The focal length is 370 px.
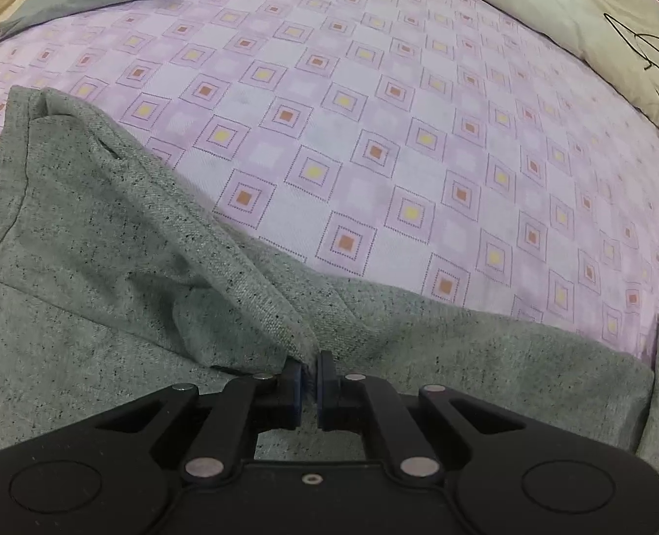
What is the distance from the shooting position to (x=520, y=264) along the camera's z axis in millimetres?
260

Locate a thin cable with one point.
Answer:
(647, 54)

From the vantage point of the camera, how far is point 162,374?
0.162 metres

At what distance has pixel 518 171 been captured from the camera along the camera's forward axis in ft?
0.966

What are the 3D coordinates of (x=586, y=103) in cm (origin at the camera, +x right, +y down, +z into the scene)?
(33.6, -21.7, 36.2)

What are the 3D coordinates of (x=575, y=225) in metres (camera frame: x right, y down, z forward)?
(0.224, -0.040, 0.283)

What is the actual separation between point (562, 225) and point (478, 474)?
296 mm

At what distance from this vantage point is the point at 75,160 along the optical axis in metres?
0.180

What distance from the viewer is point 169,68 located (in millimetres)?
278

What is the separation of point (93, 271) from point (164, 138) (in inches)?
5.09

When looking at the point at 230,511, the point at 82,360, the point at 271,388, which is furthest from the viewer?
the point at 82,360

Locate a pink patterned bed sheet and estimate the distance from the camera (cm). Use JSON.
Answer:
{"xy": [359, 127], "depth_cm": 28.6}

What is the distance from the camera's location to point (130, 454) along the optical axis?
5.9cm

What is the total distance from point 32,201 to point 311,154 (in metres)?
0.200

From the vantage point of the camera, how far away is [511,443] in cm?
6.5

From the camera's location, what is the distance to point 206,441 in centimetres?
6.7

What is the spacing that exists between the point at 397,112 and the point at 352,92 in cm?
4.3

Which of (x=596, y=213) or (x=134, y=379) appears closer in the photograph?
(x=134, y=379)

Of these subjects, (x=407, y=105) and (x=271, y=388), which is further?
(x=407, y=105)
